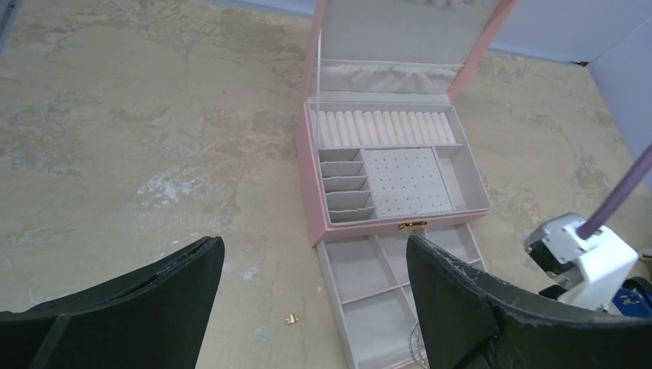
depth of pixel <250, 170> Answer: 45.3 centimetres
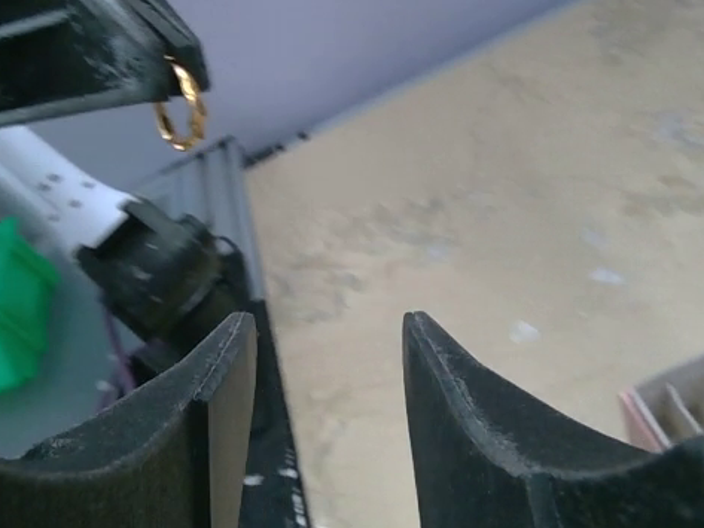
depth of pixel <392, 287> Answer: 52.3 centimetres
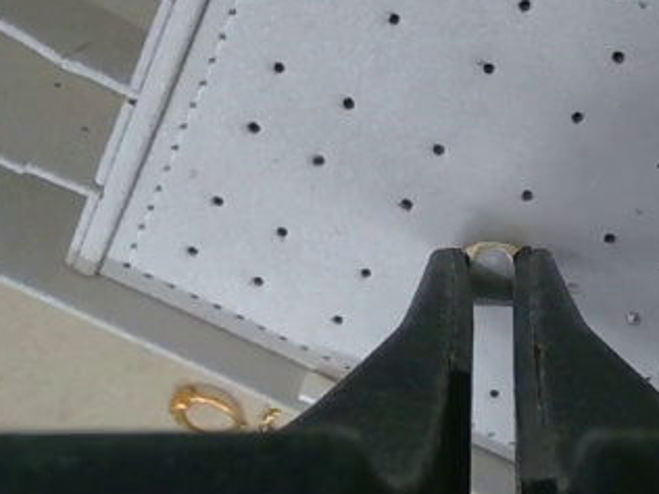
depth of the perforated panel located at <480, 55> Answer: 13.5 centimetres
